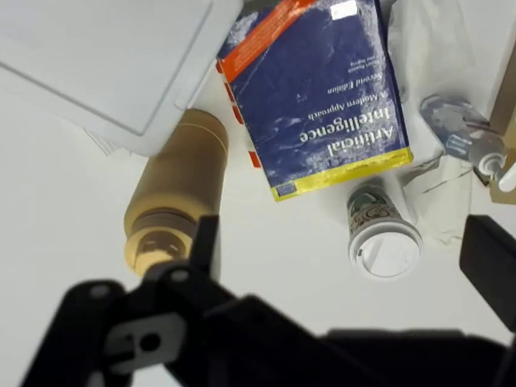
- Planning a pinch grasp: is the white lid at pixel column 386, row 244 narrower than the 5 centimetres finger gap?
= No
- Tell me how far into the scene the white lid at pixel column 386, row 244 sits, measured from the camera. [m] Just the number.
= 0.537
